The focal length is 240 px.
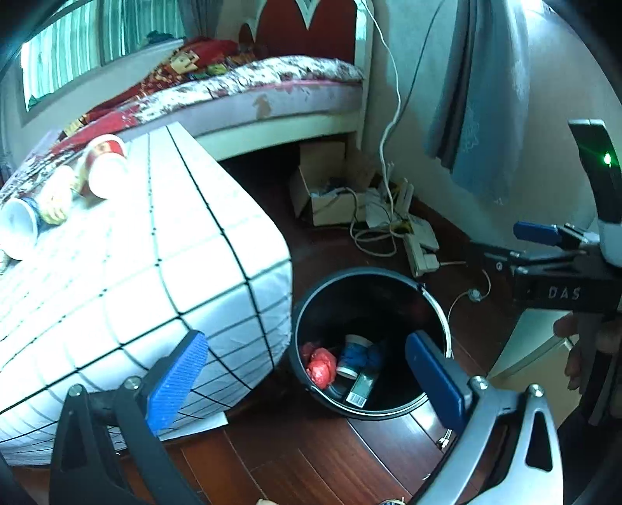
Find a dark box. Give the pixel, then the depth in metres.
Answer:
[364, 385], 0.425 metres

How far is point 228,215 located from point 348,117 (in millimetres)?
876

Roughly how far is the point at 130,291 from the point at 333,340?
0.451 metres

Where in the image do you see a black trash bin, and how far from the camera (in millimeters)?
(311, 311), 370 millimeters

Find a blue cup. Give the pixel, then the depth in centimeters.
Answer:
[356,356], 45.8 centimeters

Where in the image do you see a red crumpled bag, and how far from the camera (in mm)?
(322, 366), 450 mm

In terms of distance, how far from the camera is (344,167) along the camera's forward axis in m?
0.943

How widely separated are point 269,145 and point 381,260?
526 mm

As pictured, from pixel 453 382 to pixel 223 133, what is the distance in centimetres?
74.1

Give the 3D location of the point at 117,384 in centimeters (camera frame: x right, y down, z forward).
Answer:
(-13.1, 8.4, 11.2)

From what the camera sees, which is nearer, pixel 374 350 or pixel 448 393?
pixel 448 393

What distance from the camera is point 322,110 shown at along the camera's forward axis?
0.717m

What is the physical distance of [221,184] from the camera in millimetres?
189

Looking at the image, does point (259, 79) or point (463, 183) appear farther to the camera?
point (259, 79)

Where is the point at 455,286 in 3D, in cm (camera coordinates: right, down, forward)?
(48.6, 7.2, 65.3)

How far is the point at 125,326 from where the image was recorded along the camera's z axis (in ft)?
0.356

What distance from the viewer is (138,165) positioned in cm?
26.1

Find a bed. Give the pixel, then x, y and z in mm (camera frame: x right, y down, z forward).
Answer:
(249, 89), at (-160, -507, 542)

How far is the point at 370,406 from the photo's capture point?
392 millimetres

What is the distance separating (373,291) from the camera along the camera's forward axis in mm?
409

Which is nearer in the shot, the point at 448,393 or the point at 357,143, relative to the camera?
the point at 448,393

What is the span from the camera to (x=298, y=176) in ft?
2.922
